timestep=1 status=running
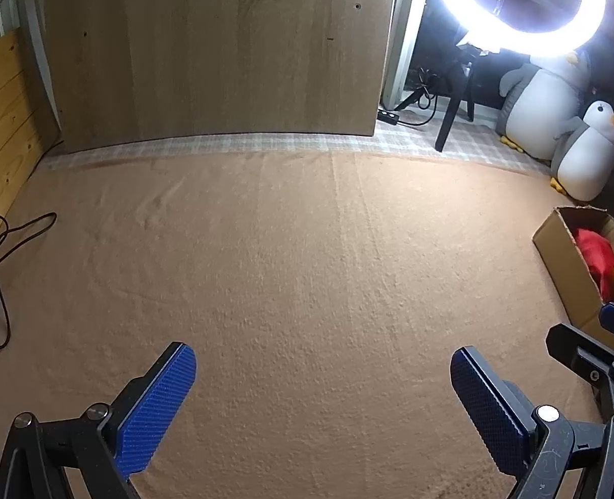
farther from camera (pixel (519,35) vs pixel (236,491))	Pixel (519,35).
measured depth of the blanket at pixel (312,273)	31.6 cm.
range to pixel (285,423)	22.7 cm.
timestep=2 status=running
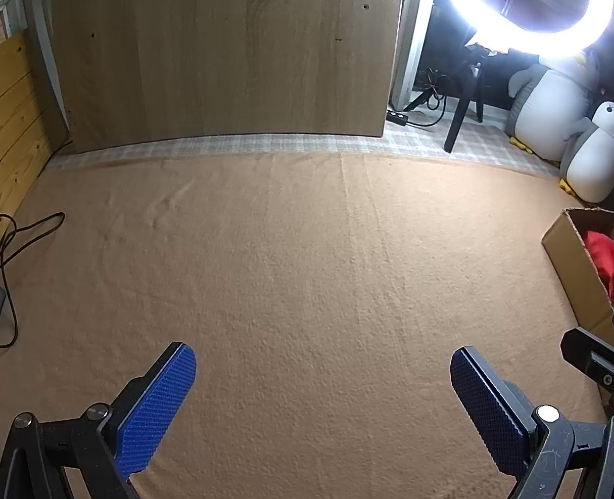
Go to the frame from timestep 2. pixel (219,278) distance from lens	30.9 cm.
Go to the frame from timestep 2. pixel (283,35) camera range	36.3 cm.
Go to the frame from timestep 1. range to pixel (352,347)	27.1 cm.
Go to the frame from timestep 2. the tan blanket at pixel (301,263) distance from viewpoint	32.3 cm.
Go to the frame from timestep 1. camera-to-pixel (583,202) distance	43.6 cm.
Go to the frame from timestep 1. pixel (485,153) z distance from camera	49.0 cm.
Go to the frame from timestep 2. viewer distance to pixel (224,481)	19.3 cm.
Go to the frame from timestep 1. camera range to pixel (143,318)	27.4 cm.
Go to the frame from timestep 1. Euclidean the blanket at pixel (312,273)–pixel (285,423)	14.9 cm.
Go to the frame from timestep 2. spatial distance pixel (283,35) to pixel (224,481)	51.6 cm.
